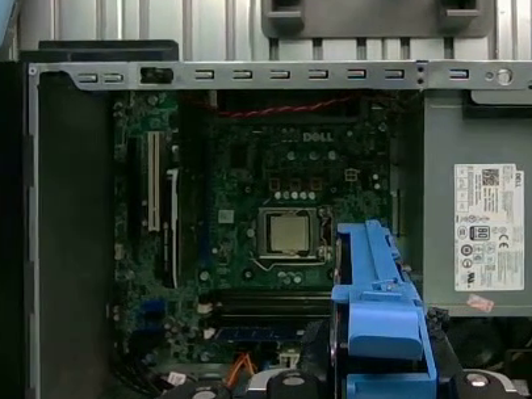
Prompt: With columns numbered from the left edge, is the column shift that would bring the white sticker located at (x=487, y=188) to the centre negative or positive? Format: JSON
Response: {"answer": "negative"}

Prompt: If the image were rotated 180 degrees, which side would the white sticker located at (x=487, y=188) be on, right or left? Format: JSON
Response: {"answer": "left"}

